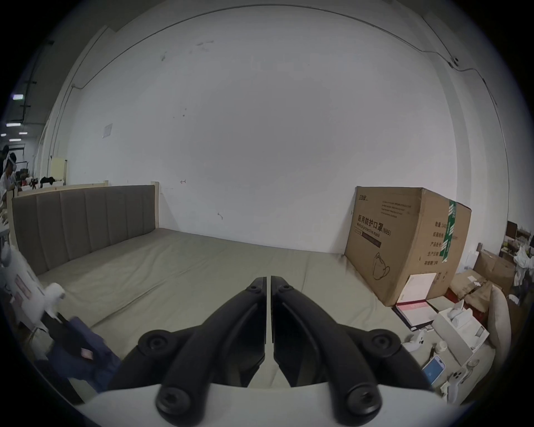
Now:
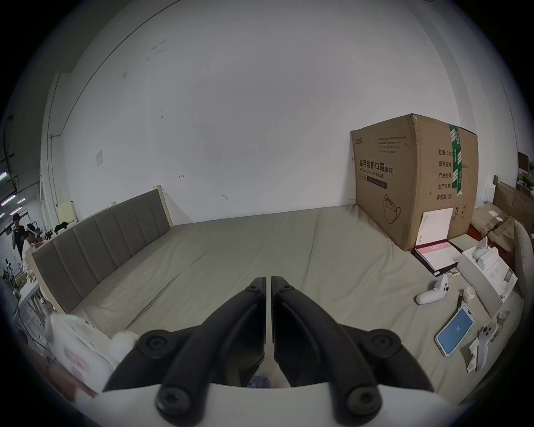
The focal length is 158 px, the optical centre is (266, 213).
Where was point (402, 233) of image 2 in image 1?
[386, 290]
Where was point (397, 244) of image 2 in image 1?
[379, 299]
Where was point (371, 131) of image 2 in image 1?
[378, 192]
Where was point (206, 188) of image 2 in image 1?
[205, 202]
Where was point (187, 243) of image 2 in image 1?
[172, 252]
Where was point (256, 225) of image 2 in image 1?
[247, 253]
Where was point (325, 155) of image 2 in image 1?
[327, 203]
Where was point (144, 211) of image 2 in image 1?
[135, 203]
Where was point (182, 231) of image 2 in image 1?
[167, 237]
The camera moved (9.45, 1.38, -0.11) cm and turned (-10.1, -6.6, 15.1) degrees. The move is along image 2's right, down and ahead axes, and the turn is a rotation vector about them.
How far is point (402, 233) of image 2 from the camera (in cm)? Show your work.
In image 1: (386, 290)
Lens distortion: too large to triangulate
Estimated depth ≈ 47.0 cm
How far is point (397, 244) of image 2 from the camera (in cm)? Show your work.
In image 1: (379, 299)
Lens distortion: too large to triangulate
Estimated depth ≈ 49.4 cm
